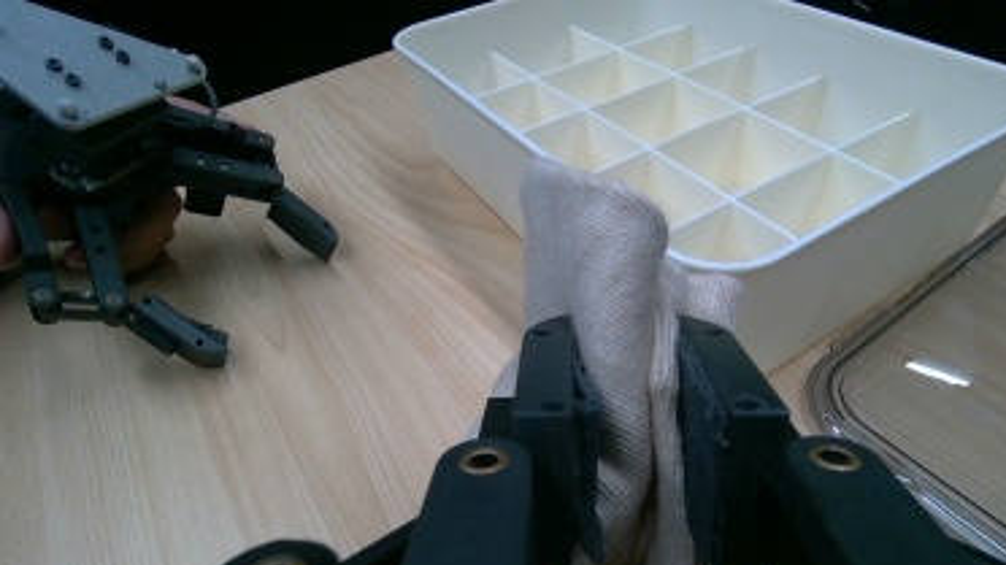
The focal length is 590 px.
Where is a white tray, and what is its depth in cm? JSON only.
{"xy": [761, 144], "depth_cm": 30.8}
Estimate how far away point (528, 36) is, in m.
0.40
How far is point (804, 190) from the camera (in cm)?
27.7
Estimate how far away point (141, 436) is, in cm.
25.2
